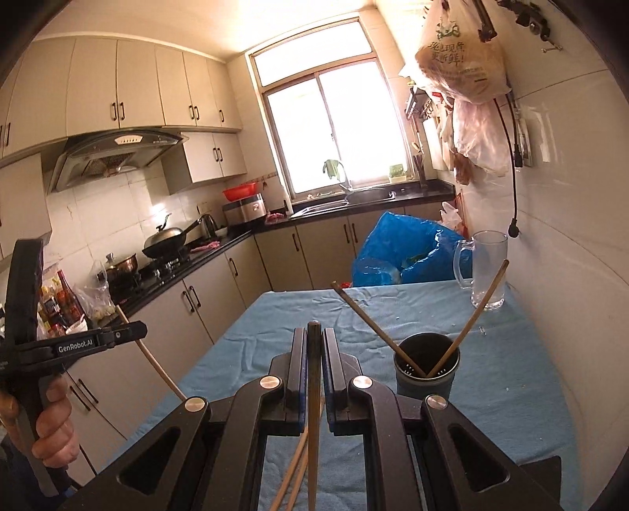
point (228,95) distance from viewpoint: 1752 mm
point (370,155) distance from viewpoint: 1844 mm
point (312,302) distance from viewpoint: 640 mm
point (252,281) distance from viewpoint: 1727 mm
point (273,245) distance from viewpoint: 1767 mm
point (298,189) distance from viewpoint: 2208 mm
